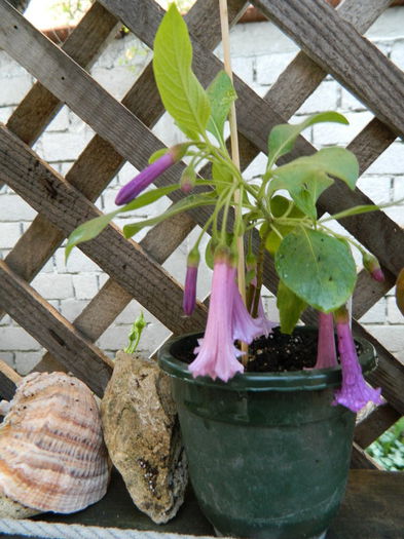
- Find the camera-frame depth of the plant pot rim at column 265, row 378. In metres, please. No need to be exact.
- 0.67 metres from the camera.
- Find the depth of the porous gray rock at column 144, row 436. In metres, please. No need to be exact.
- 0.79 metres from the camera.
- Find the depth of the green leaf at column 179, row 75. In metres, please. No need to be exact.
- 0.66 metres from the camera.
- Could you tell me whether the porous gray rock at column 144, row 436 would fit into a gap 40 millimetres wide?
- No
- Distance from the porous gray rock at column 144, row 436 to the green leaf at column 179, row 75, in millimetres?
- Roughly 364 millimetres.
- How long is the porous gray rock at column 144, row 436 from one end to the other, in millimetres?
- Maybe 181 millimetres.
